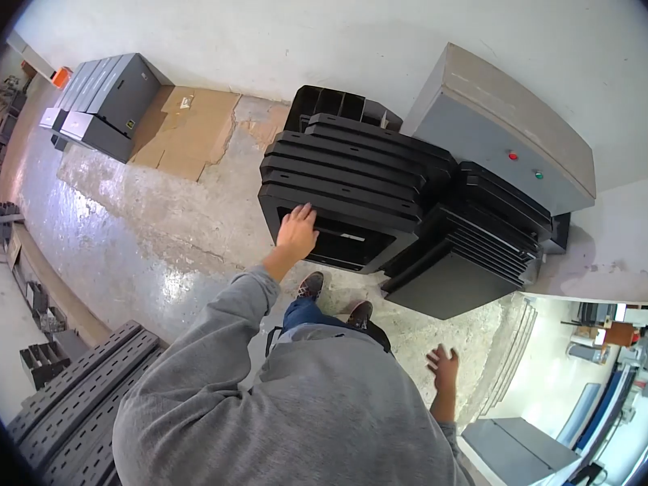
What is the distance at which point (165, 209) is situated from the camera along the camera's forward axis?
1324 mm

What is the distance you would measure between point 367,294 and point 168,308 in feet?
3.962

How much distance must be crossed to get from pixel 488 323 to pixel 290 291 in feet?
4.335

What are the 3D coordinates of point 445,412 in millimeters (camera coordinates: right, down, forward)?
(253, 368, 398)

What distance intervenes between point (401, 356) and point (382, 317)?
0.969ft

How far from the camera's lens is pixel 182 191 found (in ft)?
4.396

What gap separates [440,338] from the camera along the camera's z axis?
1355mm

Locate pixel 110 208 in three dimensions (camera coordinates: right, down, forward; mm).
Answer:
(-1564, -229, 1314)

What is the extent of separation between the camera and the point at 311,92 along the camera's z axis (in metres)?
0.996

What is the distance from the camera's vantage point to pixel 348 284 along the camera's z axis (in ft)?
4.424

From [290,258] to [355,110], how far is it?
81.5 cm

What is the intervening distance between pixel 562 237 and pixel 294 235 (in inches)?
62.83

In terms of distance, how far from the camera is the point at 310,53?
91.3cm

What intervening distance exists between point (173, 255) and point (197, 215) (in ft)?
0.931

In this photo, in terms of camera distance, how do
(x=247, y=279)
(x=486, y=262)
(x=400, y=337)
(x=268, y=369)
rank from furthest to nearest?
(x=400, y=337) > (x=486, y=262) > (x=247, y=279) > (x=268, y=369)

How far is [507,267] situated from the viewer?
2.700ft

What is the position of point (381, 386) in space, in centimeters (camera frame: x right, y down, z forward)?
(7.2, 18.7, 28.1)

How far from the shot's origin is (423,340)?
135.9cm

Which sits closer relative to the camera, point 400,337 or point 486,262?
point 486,262

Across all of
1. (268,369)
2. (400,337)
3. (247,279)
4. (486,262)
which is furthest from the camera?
(400,337)

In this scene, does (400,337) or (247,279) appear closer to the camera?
(247,279)

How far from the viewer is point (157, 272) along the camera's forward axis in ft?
4.197
